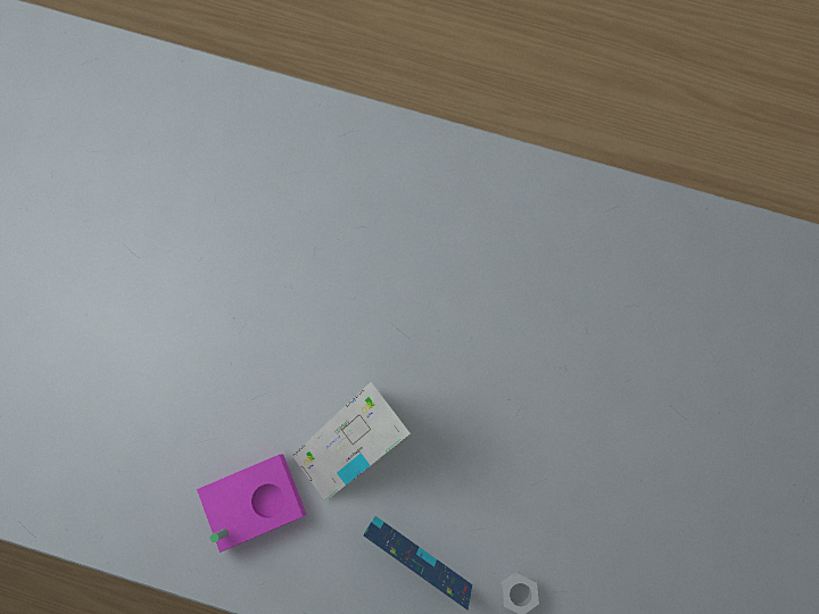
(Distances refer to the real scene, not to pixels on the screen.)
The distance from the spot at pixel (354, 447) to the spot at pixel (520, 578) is 8 in.
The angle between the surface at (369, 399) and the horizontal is 47 degrees.
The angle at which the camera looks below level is 80 degrees.
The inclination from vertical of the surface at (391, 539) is 16 degrees.
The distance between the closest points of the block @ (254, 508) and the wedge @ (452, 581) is 2 in.
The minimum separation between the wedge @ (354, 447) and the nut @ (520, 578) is 6 in.
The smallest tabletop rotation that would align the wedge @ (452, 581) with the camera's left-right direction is 34 degrees.
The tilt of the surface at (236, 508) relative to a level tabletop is 0 degrees.
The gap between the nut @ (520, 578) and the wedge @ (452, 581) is 1 in.
